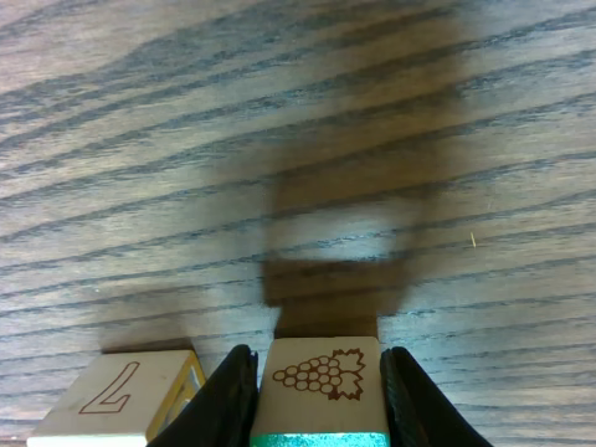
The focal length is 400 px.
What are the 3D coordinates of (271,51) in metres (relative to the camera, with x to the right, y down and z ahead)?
(-0.005, -0.035, 0.082)

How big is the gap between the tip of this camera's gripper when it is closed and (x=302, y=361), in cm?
0.7

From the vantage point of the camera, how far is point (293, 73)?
0.273 feet

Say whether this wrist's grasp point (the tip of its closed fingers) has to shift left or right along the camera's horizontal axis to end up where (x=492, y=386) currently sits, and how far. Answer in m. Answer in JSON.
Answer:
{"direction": "right", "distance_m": 0.047}

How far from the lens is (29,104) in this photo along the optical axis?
96 mm

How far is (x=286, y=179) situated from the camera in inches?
3.67

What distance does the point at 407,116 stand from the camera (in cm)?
8.3

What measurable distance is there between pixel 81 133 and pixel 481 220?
0.094m

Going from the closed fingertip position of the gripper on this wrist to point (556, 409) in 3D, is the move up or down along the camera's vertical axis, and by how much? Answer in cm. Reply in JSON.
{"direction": "down", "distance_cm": 1.9}

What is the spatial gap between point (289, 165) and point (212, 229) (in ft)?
0.085

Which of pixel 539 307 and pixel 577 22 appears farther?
pixel 539 307

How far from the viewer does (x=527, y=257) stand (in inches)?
3.62

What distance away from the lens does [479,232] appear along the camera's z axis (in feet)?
0.299

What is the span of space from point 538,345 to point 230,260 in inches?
3.32

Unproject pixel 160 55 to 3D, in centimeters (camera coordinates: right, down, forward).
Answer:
(-2.8, -3.5, 8.6)

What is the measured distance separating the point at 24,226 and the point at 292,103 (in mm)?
78

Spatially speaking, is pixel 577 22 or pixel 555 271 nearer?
pixel 577 22

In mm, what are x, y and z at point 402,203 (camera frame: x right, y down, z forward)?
(24, -5, 91)

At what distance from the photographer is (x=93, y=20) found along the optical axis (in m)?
0.085

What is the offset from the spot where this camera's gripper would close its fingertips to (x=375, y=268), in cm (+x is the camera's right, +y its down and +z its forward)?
(1.1, -2.3, 0.5)

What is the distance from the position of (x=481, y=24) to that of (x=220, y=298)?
0.089m

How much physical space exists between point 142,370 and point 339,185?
75 mm

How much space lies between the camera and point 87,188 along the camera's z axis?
0.336ft

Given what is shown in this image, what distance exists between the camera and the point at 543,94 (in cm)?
7.7

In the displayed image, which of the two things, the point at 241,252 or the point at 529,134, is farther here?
the point at 241,252
